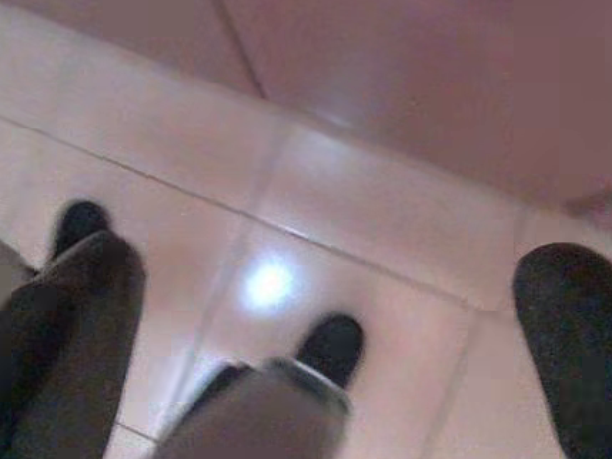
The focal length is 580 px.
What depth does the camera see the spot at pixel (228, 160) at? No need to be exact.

~67 cm

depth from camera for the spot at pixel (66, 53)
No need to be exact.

~69 cm

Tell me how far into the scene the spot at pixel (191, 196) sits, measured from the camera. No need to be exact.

~67 cm

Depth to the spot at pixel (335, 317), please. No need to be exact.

~65 cm

